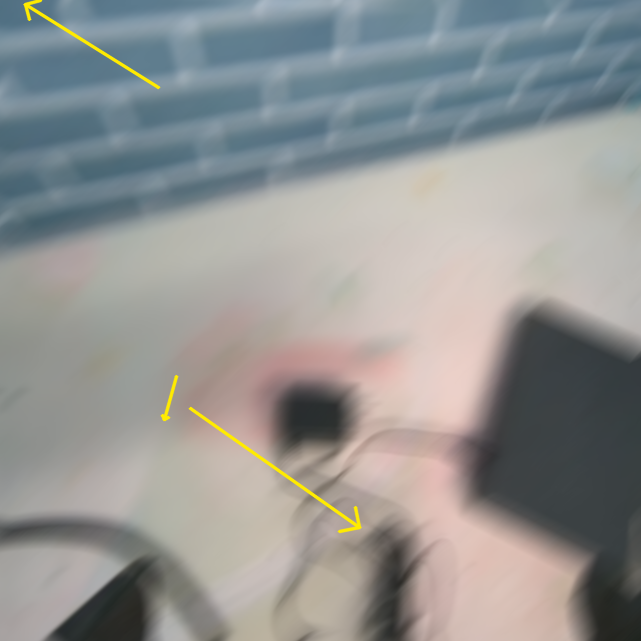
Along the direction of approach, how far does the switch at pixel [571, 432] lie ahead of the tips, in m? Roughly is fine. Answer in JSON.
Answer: {"answer_m": 0.18}
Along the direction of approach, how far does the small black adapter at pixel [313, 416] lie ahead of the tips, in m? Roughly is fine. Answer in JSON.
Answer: {"answer_m": 0.18}
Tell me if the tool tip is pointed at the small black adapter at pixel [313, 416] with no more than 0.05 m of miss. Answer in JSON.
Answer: {"answer": false}
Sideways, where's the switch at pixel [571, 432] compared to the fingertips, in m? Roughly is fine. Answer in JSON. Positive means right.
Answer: {"right_m": 0.15}
